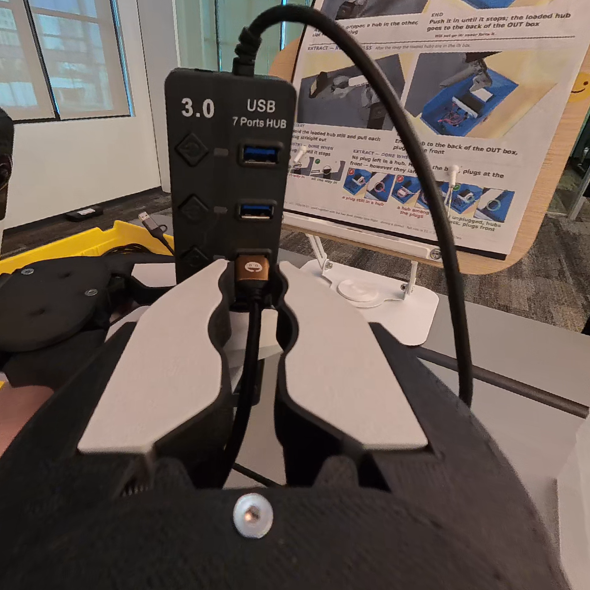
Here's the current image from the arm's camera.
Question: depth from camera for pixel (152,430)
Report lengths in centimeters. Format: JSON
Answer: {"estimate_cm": 6.4}

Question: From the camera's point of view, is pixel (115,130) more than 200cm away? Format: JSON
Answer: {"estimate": true}

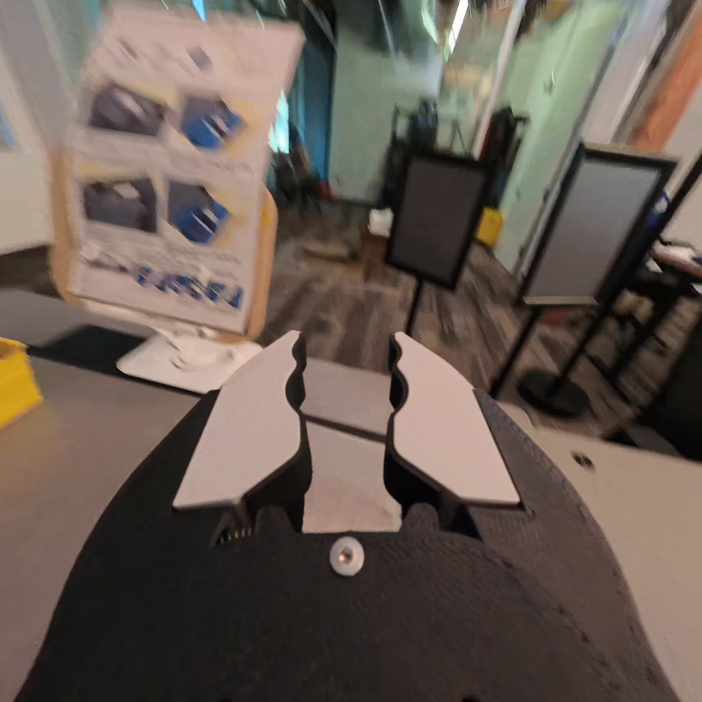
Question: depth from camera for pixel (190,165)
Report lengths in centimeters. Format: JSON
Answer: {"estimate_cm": 39.6}

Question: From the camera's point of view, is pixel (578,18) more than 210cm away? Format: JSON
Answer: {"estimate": true}

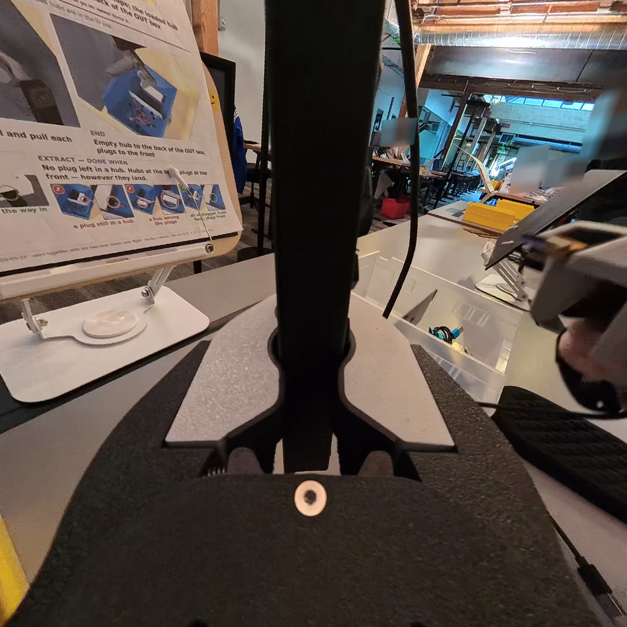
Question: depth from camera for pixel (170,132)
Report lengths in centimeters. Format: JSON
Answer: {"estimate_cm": 29.4}

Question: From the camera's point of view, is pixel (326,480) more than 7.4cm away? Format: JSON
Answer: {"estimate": false}

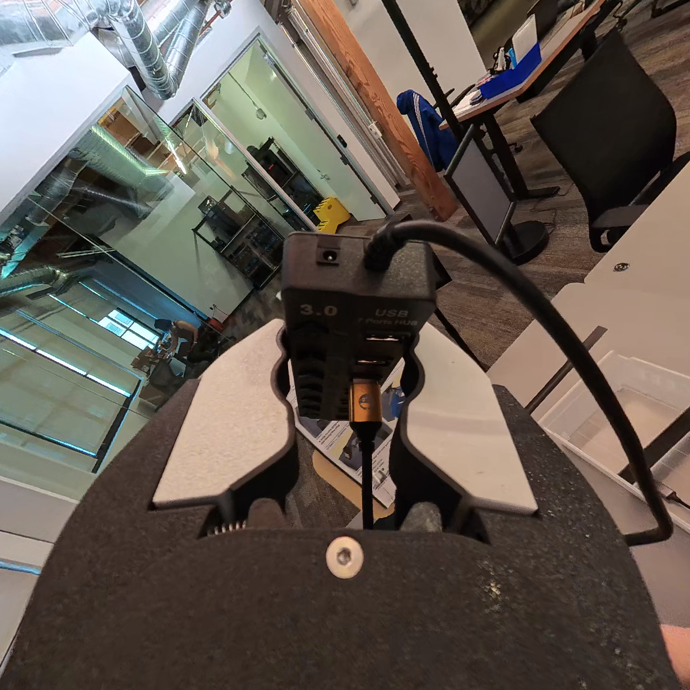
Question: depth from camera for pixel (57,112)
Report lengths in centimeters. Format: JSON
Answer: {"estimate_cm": 189.5}

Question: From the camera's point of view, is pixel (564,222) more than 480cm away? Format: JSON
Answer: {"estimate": false}

